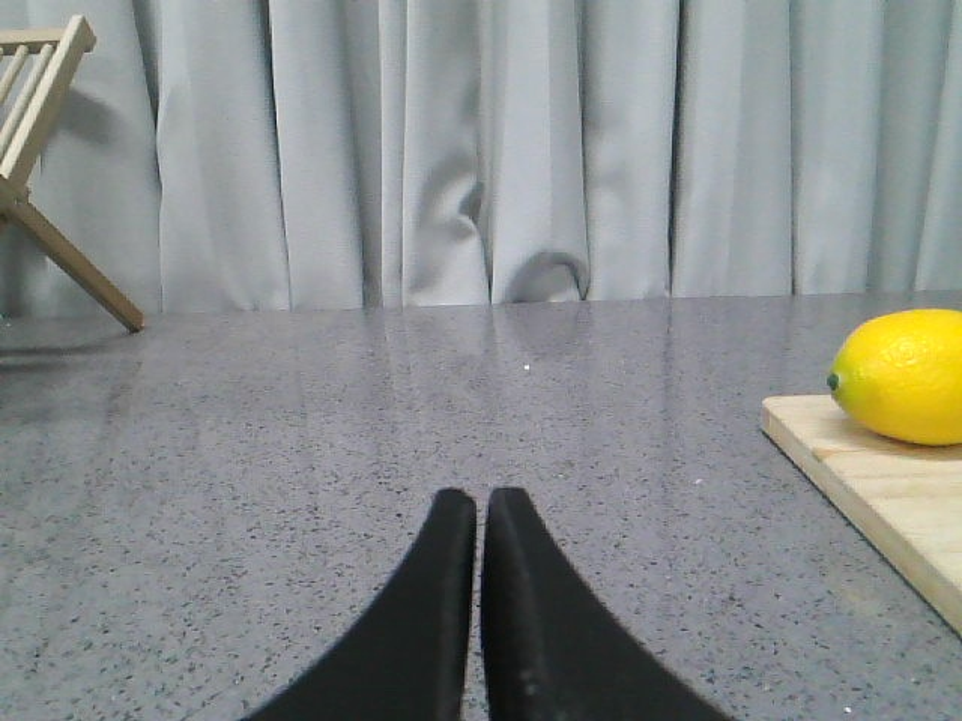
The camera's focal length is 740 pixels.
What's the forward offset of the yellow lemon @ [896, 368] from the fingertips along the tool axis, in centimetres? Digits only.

21

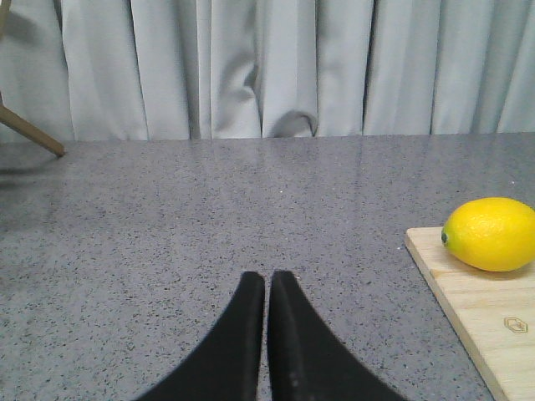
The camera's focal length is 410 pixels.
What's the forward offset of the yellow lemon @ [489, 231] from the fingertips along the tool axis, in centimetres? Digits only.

21

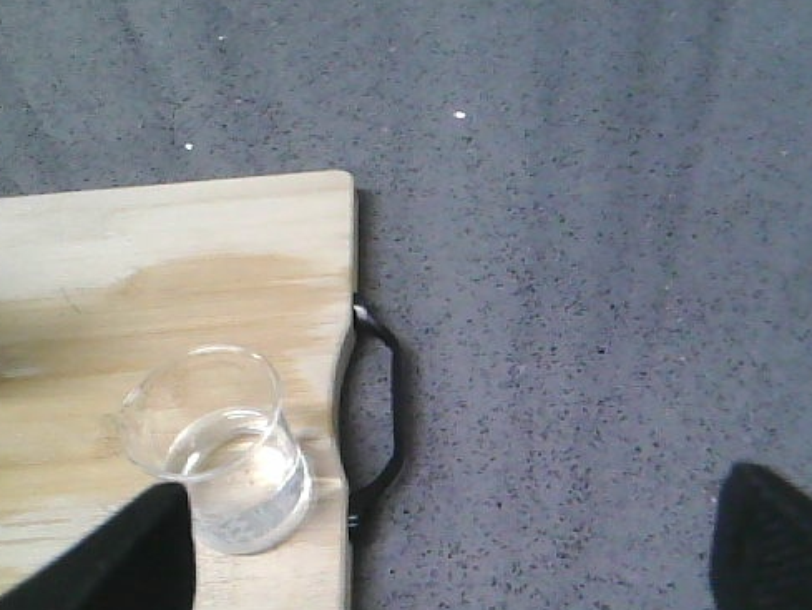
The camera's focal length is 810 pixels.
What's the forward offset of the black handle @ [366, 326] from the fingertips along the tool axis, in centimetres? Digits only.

23

